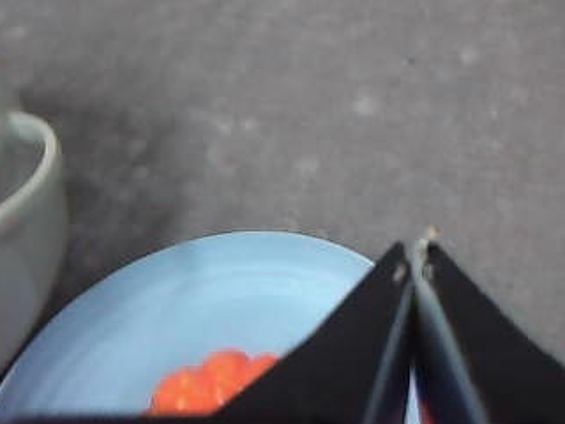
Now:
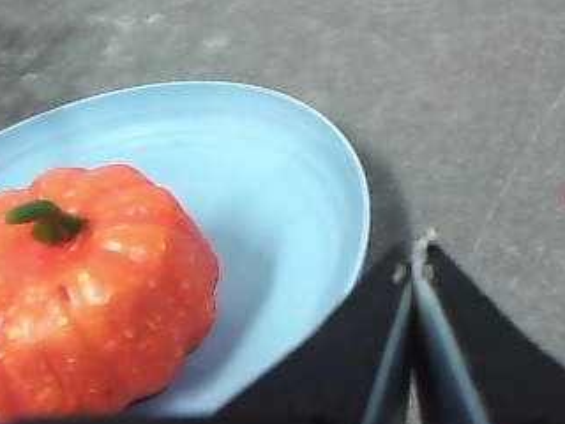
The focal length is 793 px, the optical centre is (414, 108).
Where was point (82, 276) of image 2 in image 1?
out of view
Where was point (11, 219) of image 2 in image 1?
hidden
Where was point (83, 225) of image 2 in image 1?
out of view
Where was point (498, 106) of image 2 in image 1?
[552, 294]
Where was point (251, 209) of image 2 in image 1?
hidden
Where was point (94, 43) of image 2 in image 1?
[197, 143]
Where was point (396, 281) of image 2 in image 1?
on the gripper
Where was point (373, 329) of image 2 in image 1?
on the gripper
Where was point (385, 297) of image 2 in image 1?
on the gripper
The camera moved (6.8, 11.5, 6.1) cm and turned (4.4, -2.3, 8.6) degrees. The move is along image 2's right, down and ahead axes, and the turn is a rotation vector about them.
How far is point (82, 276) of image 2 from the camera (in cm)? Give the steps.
In image 1: out of view, so can't triangulate
Estimated depth ≈ 21.6 cm
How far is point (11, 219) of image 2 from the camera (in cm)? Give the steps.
In image 1: hidden, so can't triangulate
Estimated depth ≈ 22.4 cm
